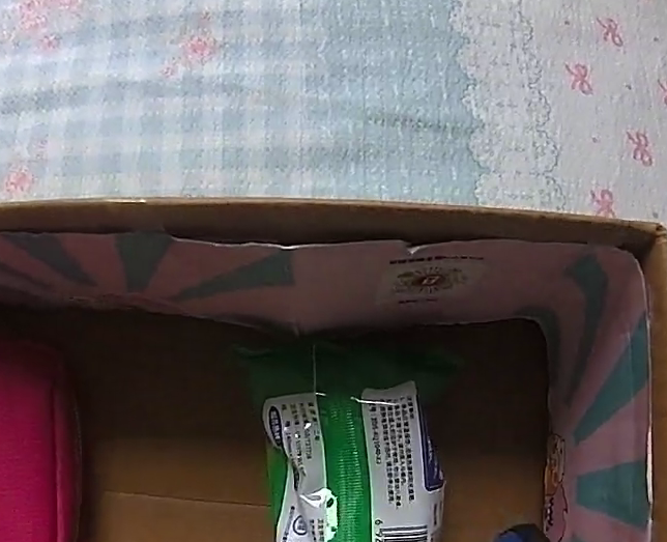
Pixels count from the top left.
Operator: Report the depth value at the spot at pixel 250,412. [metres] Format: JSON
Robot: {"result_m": 0.230}
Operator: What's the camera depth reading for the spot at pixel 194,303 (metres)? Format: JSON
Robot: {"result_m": 0.213}
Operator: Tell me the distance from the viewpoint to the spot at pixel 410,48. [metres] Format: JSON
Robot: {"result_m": 0.272}
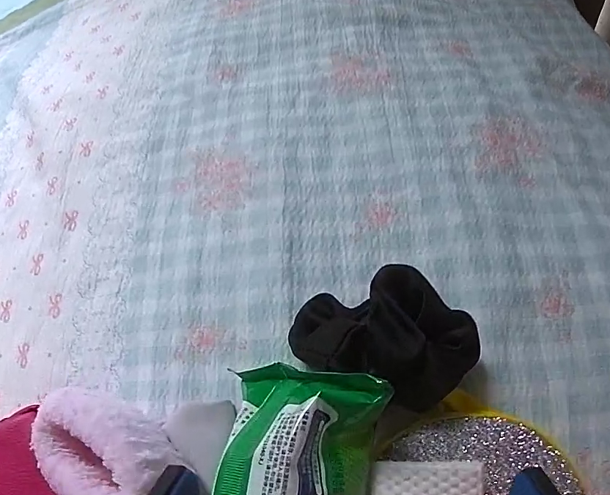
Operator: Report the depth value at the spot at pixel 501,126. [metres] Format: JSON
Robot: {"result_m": 0.253}
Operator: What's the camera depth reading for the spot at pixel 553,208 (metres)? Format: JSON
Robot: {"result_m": 0.221}
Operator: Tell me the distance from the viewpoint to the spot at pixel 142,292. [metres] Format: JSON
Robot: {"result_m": 0.237}
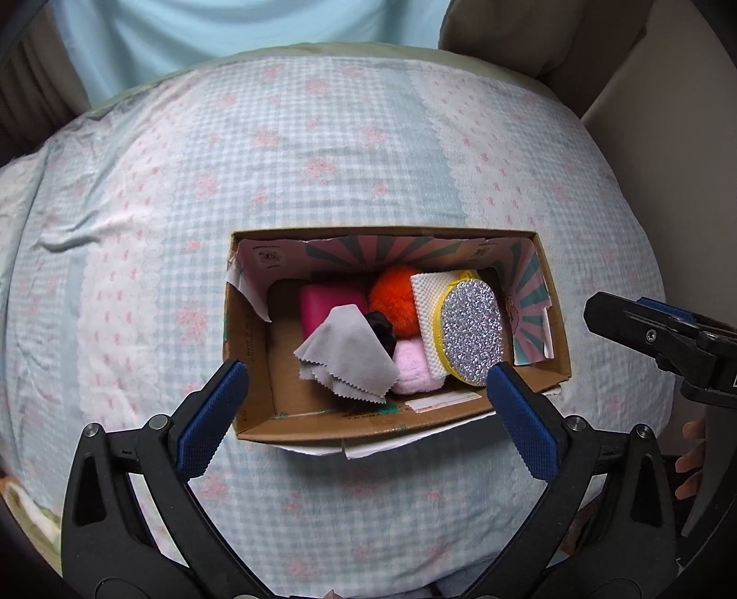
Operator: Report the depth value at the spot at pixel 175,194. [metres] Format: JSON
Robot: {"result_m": 0.336}
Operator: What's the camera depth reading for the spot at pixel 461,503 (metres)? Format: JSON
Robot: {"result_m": 0.253}
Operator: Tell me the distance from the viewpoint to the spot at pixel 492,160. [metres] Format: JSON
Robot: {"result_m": 0.428}
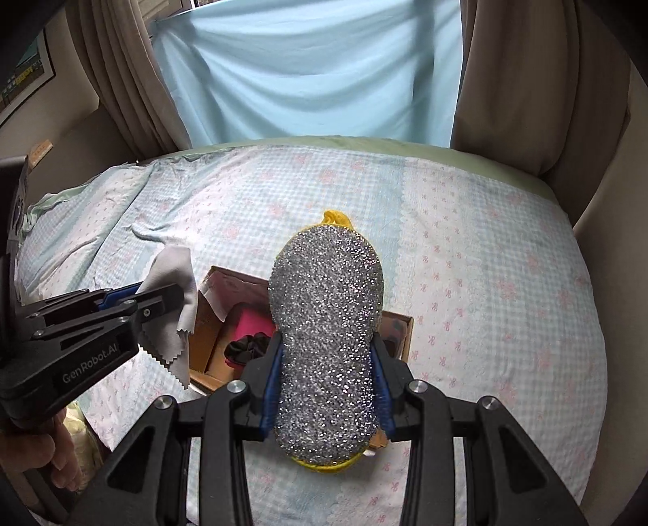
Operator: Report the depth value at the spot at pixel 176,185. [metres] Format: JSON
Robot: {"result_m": 0.714}
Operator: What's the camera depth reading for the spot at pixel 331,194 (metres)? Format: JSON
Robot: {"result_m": 0.565}
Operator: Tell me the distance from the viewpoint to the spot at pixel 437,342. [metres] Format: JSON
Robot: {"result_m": 0.367}
